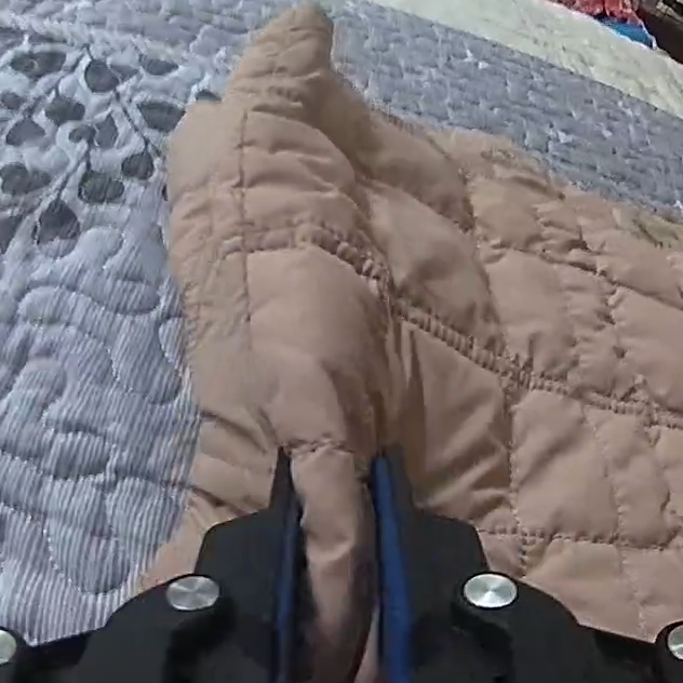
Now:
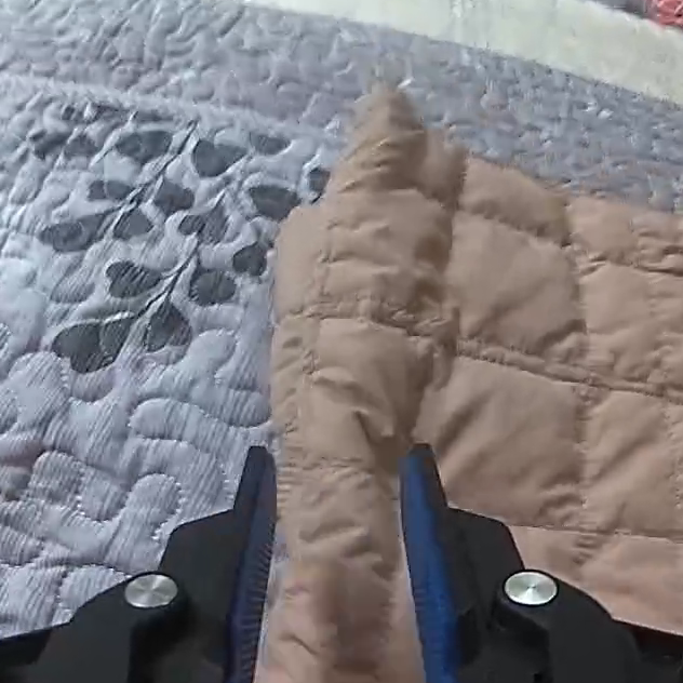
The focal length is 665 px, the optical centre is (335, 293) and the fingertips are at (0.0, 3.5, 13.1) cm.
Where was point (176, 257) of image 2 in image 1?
[66, 161]
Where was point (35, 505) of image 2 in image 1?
out of view
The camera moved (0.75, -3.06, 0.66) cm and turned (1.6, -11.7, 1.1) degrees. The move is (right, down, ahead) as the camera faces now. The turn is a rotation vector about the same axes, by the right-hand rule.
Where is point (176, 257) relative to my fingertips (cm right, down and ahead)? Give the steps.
Match in image 1: (66, 161)
Lens distortion: too large to triangulate
Depth by eye: about 26.9 cm
Right of the camera: about -6.6 cm
Down from the camera: about -1.5 cm
From the fingertips = (right, down, depth) - fingertips = (-6.6, -1.5, 26.9) - (0.0, 3.5, 13.1) = (-6.6, -5.0, 13.8) cm
Between the fingers? no
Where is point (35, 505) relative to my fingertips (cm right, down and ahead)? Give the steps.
Match in image 1: out of view, so can't triangulate
Depth by eye: about 18.8 cm
Right of the camera: about -9.6 cm
Down from the camera: about 6.7 cm
From the fingertips = (right, down, depth) - fingertips = (-9.6, 6.7, 18.8) - (0.0, 3.5, 13.1) = (-9.6, 3.2, 5.7) cm
Between the fingers? no
